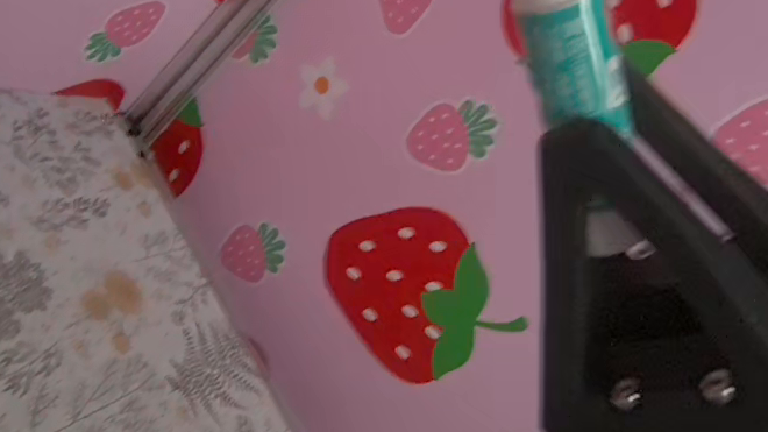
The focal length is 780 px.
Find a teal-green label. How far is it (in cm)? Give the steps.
Pixel: (581, 85)
Edge pixels: (534, 85), (623, 61)
Size in pixels = sqrt((623 - 534)^2 + (85 - 61)^2) = 92 px
Real size: about 1.9 cm
Depth = focal length * real size / size in pixels = 780 * 1.9 / 92 = 16.1 cm
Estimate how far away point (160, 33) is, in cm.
82.4
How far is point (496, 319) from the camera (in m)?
0.734
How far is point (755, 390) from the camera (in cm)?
16.1
